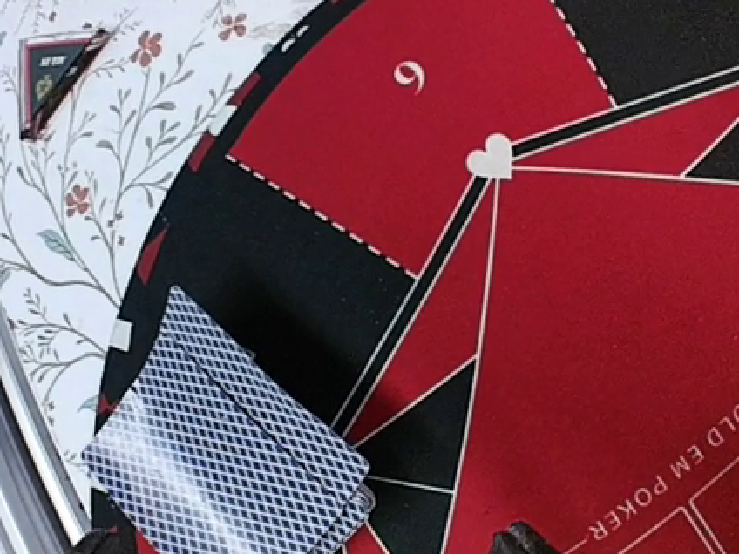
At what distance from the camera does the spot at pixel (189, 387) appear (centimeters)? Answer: approximately 17.9 centimeters
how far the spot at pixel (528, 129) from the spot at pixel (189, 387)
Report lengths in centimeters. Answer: approximately 13.7 centimeters
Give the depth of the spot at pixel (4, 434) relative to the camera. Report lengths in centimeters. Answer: approximately 23.6 centimeters
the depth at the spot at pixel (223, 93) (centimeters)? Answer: approximately 22.6 centimeters
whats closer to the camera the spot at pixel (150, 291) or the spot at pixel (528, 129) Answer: the spot at pixel (528, 129)
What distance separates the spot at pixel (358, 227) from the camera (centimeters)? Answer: approximately 19.7 centimeters
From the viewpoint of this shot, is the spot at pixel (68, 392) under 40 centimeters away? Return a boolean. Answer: true
